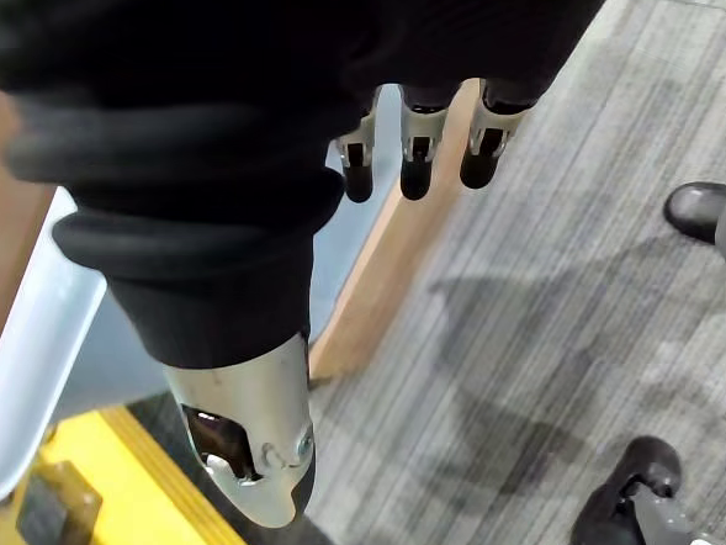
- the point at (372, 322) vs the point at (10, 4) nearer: the point at (10, 4)
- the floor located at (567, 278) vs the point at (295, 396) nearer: the point at (295, 396)
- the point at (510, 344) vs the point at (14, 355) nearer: the point at (14, 355)
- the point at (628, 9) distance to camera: 52.4 cm
